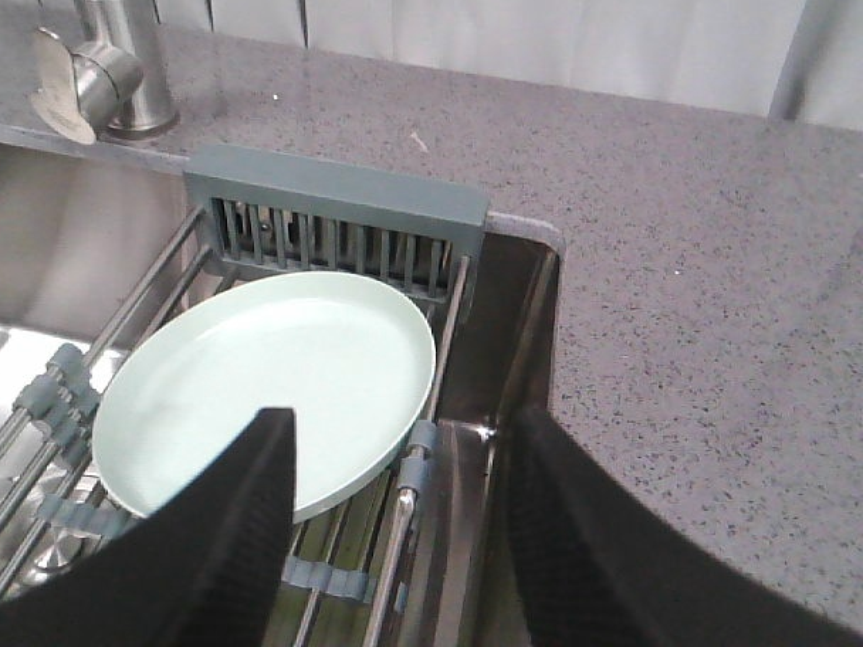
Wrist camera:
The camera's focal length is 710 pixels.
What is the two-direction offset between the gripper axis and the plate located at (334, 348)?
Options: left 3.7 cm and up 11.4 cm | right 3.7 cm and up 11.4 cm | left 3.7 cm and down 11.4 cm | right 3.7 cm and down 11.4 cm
left 3.7 cm and down 11.4 cm

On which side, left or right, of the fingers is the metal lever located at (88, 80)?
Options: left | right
left

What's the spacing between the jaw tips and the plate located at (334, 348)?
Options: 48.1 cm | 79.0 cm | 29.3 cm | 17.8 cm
29.3 cm

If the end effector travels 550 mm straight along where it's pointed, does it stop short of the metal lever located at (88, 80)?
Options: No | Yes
No

